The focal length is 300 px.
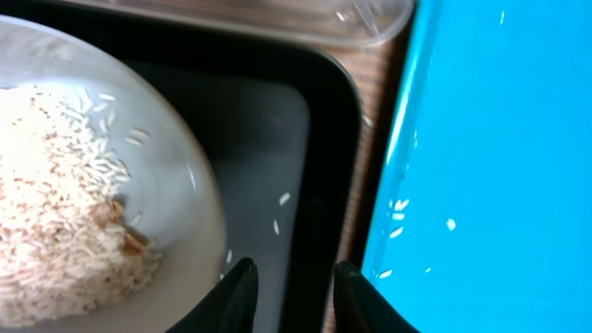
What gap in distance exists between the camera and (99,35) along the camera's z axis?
0.117m

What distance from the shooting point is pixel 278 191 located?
142mm

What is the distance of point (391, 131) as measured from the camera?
14.0 centimetres

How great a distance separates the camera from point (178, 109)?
12.9 cm

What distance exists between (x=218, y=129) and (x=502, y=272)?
0.172 metres

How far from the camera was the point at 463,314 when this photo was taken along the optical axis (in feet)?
0.560

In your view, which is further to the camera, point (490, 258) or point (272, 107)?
point (490, 258)

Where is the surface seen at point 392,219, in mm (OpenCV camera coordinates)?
(48, 26, 152)

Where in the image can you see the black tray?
(324, 121)

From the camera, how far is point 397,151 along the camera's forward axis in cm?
14.2

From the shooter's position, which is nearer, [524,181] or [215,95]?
[215,95]

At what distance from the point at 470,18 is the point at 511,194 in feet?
0.303

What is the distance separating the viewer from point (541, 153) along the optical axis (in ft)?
0.508

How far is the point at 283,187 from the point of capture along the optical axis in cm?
14.1

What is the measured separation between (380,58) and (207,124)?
3.26 inches

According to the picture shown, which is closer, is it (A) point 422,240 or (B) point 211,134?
(B) point 211,134

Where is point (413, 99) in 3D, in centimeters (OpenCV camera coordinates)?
(5.4, -3.2, 13.9)

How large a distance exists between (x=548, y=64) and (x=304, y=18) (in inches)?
4.80
